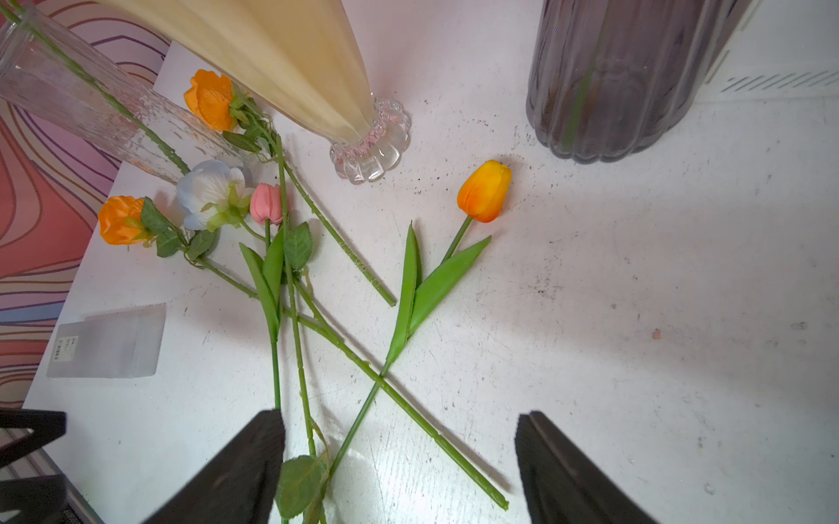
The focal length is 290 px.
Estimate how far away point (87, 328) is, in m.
0.407
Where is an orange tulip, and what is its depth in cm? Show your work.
Position in the image: (482, 193)
Opposite edges: (466, 180), (504, 200)
Size in pixels = sqrt((504 - 466)**2 + (200 - 180)**2) = 43 px
Real size ~ 3.3 cm
Distance = focal length * real size / size in pixels = 290 * 3.3 / 43 = 22.3 cm
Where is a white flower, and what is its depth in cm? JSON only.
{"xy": [213, 195], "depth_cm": 32.4}
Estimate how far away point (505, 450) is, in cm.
20.3
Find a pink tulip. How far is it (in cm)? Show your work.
Position in the image: (266, 210)
Opposite edges: (266, 184), (266, 219)
Size in pixels = 219 - 184 = 35 px
Real size ~ 3.8 cm
Distance = focal length * real size / size in pixels = 290 * 3.8 / 35 = 31.5 cm
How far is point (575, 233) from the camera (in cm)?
21.8
